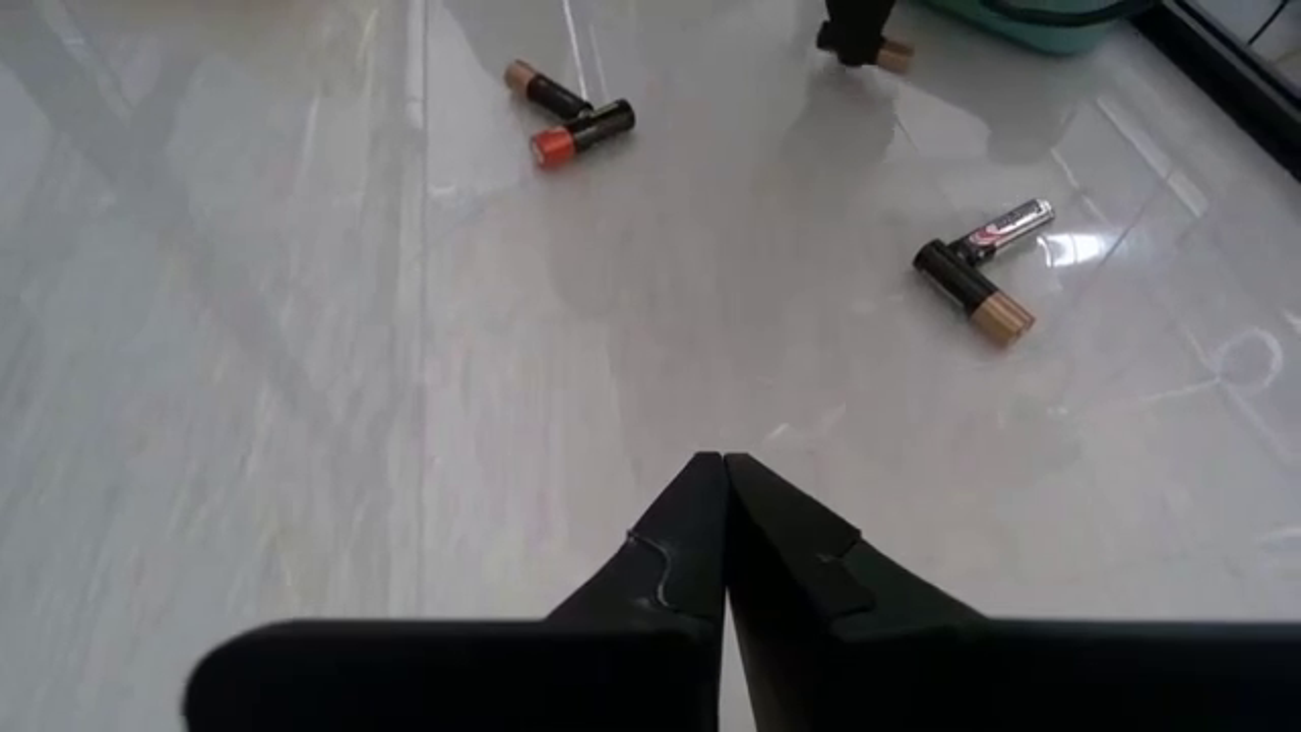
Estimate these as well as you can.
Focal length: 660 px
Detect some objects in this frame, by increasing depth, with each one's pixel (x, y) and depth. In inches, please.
- black and copper battery: [952, 267], 9.8 in
- silver battery: [978, 247], 10.2 in
- black and copper battery: [555, 147], 11.2 in
- black and copper battery: [521, 78], 12.2 in
- teal plastic container: [1047, 39], 13.6 in

